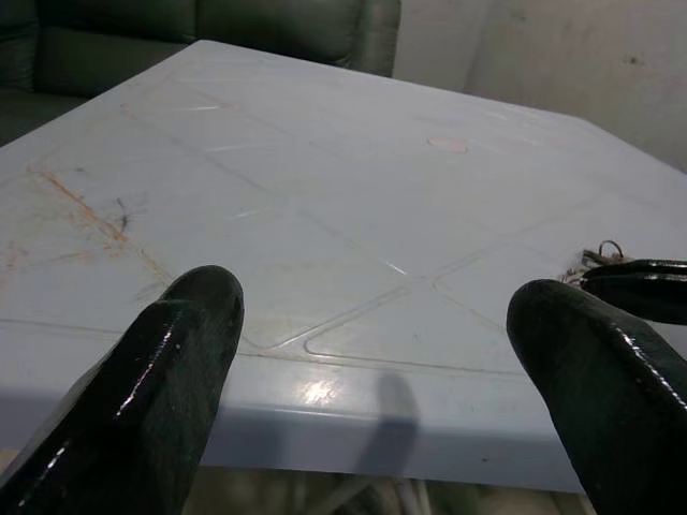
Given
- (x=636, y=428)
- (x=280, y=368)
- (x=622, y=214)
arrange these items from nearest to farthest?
(x=636, y=428) < (x=280, y=368) < (x=622, y=214)

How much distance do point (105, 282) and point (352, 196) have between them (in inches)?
7.69

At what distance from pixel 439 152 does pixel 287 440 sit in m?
0.394

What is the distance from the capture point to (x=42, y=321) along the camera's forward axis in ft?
0.657

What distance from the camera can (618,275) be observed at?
233 millimetres

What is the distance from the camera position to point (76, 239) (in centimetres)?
25.2

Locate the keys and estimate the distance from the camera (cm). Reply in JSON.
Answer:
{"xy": [601, 254], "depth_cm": 34.6}

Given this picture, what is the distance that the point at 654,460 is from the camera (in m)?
0.060

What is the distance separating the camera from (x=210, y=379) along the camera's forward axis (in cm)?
8.2

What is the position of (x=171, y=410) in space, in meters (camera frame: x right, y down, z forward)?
(-0.027, 0.023, 0.065)

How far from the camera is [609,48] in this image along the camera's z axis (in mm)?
948

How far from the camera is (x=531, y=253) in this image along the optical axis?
331 mm

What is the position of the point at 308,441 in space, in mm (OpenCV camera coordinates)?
(-17, 81, 190)

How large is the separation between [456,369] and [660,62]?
95.0cm

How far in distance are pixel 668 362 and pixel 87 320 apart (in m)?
0.222

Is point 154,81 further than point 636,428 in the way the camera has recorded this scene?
Yes

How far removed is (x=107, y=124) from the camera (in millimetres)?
397
